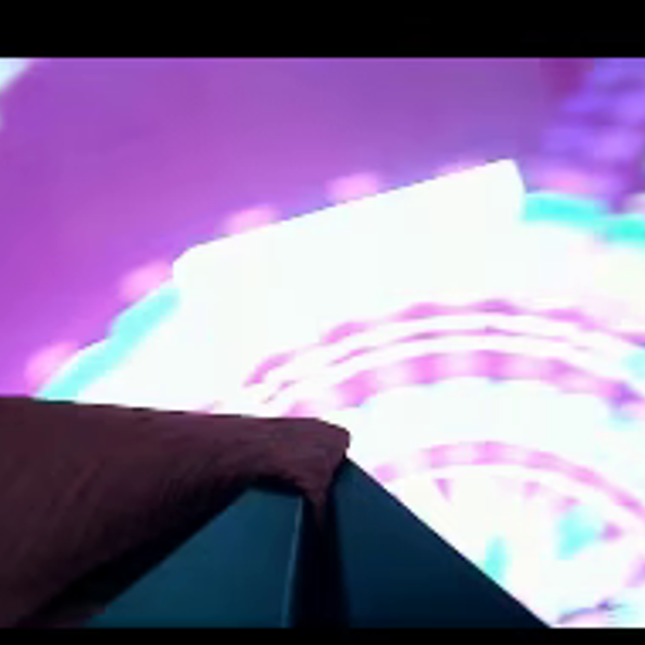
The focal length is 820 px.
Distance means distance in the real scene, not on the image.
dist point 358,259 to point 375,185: 4.7 cm
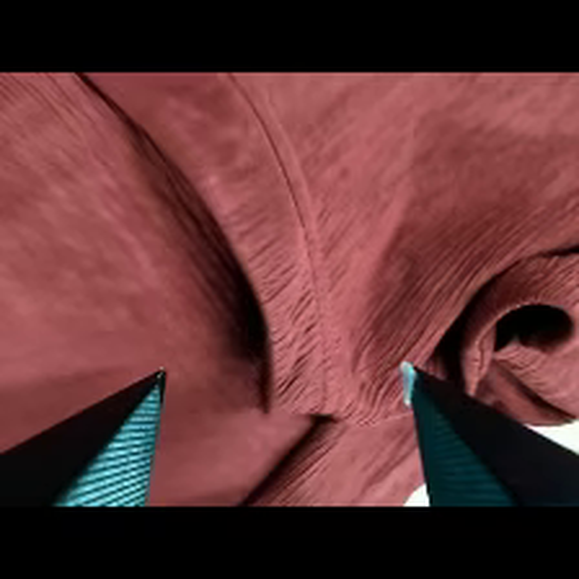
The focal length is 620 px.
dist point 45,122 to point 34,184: 1.7 cm
